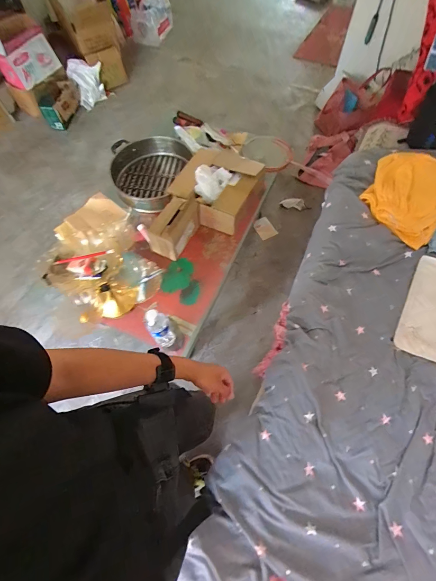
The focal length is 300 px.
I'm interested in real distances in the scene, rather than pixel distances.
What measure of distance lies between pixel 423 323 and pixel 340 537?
0.655 metres

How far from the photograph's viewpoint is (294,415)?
821mm

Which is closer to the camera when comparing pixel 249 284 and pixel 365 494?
pixel 365 494

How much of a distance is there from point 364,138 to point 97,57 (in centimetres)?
170.4

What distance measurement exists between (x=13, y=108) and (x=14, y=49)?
1.600 ft

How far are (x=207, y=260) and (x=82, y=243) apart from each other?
0.644 m

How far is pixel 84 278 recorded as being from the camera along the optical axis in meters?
0.863

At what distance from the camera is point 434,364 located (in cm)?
89.4

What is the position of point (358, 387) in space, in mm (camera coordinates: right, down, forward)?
(417, 288, 877)

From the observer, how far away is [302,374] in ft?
2.795

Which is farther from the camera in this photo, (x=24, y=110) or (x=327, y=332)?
(x=24, y=110)

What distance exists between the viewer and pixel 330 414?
0.833m

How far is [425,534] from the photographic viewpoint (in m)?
0.713

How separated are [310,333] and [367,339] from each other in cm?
19.4

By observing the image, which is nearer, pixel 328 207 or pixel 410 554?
pixel 410 554

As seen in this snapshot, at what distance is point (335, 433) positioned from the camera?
81.3 centimetres

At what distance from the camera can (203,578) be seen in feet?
2.380

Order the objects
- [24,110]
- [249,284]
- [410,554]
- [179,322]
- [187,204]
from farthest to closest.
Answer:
[24,110] → [249,284] → [179,322] → [187,204] → [410,554]

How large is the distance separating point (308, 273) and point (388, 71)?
1.514 metres

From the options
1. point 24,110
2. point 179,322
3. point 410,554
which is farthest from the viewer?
point 24,110

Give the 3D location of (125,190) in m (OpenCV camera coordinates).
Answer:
(-0.394, -0.428, 1.261)

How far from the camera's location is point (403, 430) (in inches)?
32.46

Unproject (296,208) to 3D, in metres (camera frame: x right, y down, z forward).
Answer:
(0.465, -0.490, 1.758)
